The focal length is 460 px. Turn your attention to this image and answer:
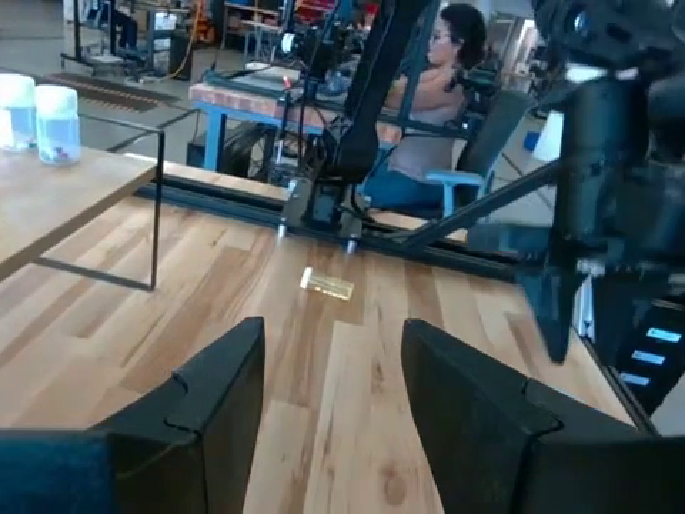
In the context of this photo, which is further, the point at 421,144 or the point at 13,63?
the point at 13,63

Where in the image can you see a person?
(447, 72)

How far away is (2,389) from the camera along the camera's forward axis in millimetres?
342

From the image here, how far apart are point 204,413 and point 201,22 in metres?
6.094

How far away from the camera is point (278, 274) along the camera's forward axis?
1.965 feet

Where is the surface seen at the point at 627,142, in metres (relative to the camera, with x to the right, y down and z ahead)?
(0.193, -0.078, 0.332)

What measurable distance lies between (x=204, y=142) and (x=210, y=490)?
2.107 meters

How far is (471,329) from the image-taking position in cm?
58.9

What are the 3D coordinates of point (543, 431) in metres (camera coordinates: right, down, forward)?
(0.026, 0.023, 0.062)

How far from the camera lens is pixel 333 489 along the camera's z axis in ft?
1.128

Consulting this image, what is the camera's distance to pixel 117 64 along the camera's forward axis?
15.557ft

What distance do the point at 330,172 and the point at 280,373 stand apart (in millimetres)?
344

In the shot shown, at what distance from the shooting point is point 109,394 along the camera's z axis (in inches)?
14.38

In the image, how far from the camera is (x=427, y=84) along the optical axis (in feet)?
5.437

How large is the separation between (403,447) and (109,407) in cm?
24.6

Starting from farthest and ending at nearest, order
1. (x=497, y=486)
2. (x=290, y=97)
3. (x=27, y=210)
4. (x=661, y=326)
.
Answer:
(x=290, y=97), (x=661, y=326), (x=27, y=210), (x=497, y=486)

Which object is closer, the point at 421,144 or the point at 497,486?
the point at 497,486

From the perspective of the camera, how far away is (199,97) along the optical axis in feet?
5.356
